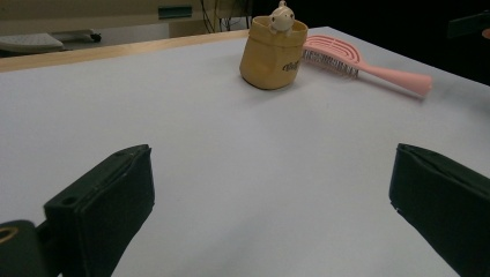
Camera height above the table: 159 mm
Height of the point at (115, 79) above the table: 0 mm
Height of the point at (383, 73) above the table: 22 mm
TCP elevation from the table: 83 mm
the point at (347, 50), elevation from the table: 33 mm
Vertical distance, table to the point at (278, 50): 56 mm
